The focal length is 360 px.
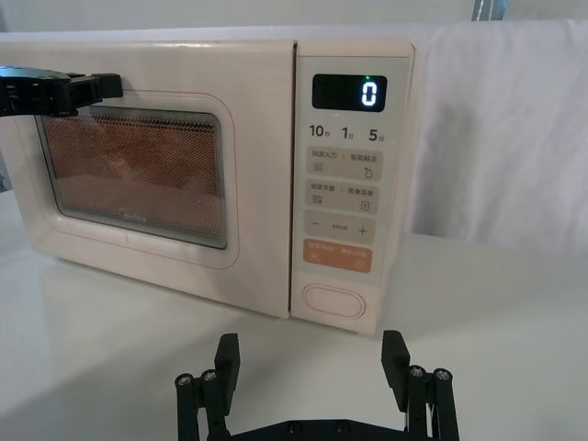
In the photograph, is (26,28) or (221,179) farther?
(26,28)

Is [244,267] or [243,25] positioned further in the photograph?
[243,25]

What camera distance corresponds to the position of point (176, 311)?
1.224ft

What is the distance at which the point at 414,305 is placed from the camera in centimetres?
39.6

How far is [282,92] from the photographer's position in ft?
0.894

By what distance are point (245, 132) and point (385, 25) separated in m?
0.420

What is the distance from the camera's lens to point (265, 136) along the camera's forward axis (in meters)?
0.291

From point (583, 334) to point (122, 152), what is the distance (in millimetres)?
491

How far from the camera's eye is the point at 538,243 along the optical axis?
0.590 m

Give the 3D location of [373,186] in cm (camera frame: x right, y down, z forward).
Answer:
(6.1, -2.8, 27.6)

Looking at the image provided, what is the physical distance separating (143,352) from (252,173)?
7.37 inches

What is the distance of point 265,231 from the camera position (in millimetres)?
325

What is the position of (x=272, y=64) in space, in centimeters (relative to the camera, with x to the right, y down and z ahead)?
(-1.5, -11.7, 26.7)

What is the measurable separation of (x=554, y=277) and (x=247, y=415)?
418 mm

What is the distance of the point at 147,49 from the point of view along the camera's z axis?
294 millimetres

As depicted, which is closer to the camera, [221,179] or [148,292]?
[221,179]

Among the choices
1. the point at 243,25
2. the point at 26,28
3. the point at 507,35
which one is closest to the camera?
the point at 507,35

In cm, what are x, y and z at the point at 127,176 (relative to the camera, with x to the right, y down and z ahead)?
(-16.7, -4.6, 36.2)

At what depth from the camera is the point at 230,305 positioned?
0.386m

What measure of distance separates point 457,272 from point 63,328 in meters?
0.449

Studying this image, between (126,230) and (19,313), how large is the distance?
0.131 meters

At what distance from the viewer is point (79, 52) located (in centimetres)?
31.5

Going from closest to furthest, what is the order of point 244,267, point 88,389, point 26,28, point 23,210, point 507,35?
point 88,389
point 244,267
point 23,210
point 507,35
point 26,28
